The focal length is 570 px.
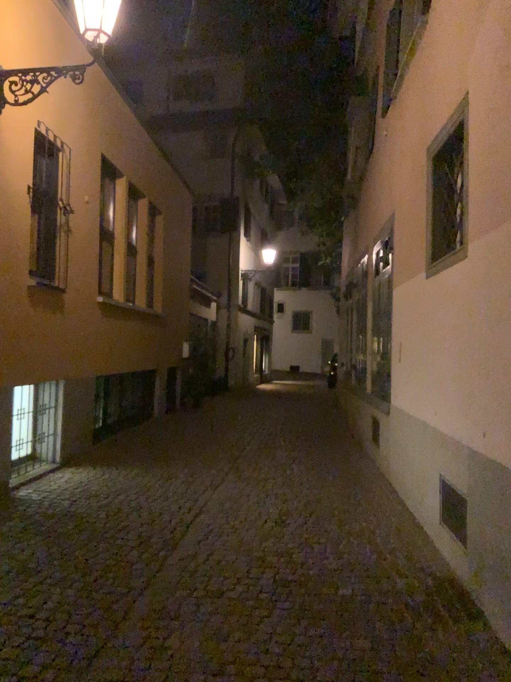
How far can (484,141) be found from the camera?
3.43 metres

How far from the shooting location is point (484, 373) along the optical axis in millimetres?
3256

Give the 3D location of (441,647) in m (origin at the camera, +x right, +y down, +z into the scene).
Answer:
(0.94, 1.57, 2.86)

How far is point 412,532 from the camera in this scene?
458cm

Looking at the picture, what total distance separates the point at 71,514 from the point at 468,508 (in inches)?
125

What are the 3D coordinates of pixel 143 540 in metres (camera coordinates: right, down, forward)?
(-0.84, 1.58, 4.34)

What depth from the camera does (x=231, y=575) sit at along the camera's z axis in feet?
12.3

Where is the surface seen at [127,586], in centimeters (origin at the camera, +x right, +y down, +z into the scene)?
(-79, 157, 356)

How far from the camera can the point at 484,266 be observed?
131 inches

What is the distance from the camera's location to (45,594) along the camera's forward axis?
339cm

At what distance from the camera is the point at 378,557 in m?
4.07

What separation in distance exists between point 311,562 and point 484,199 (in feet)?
8.68

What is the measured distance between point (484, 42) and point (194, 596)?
3.74 m

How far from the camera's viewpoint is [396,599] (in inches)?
134

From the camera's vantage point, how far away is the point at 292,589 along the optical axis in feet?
11.6
